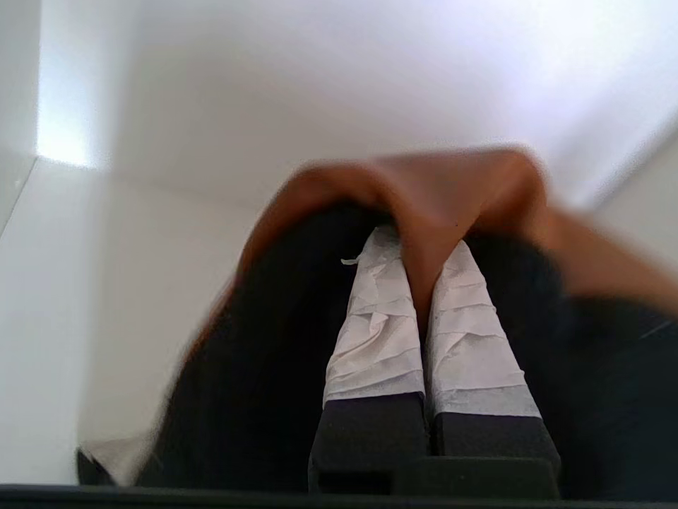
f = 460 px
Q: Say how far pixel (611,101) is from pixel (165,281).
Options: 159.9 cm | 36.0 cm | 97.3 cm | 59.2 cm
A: 59.2 cm
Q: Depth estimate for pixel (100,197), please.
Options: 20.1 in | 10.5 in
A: 20.1 in
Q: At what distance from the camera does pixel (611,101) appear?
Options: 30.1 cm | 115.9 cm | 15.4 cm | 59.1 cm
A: 59.1 cm
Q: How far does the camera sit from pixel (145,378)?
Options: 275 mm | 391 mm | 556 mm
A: 391 mm
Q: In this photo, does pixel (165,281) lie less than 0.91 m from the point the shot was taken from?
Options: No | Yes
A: Yes
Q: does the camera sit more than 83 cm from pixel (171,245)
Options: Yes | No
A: No
